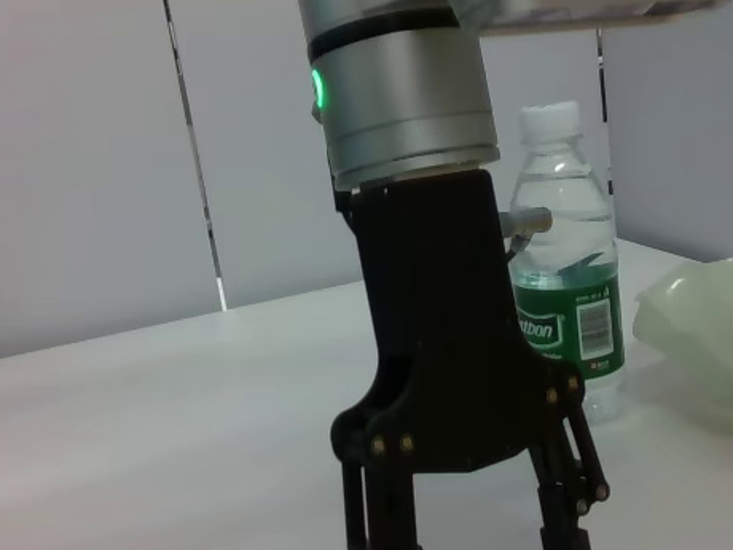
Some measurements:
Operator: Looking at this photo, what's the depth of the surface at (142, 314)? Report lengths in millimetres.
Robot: 883 millimetres
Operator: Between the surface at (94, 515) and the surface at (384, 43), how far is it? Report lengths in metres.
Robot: 0.336 metres
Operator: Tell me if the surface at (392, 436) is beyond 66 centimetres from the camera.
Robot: No
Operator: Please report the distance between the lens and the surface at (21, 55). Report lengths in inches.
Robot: 31.9 inches
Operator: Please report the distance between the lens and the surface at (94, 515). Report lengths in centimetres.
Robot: 51.8 centimetres
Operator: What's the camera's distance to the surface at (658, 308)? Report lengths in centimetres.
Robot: 56.1 centimetres
